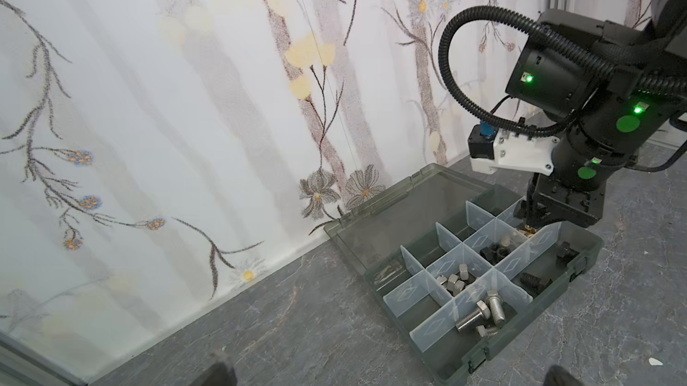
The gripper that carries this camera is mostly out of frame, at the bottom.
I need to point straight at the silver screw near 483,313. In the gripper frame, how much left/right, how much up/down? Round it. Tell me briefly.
Move 13 cm right and 23 cm down.
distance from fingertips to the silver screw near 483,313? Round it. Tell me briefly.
Around 36 cm to the silver screw near 483,313.
